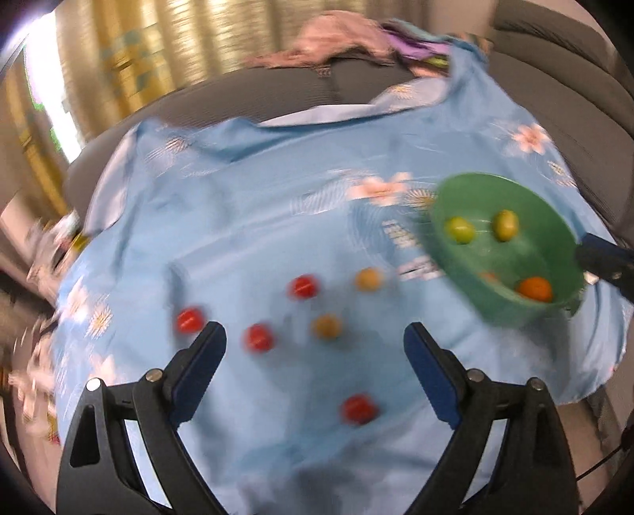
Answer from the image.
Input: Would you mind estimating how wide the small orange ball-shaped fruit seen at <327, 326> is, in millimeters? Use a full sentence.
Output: The small orange ball-shaped fruit seen at <327, 326> is roughly 29 millimeters across.
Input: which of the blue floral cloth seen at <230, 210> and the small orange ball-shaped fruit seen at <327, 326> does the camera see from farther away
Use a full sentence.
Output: Of the two, the blue floral cloth seen at <230, 210> and the small orange ball-shaped fruit seen at <327, 326>, the farther is the blue floral cloth.
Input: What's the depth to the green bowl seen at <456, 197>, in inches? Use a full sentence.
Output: The distance between the lens and the green bowl seen at <456, 197> is 11 inches.
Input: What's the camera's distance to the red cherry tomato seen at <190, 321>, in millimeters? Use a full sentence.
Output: The red cherry tomato seen at <190, 321> appears at a camera distance of 232 millimeters.
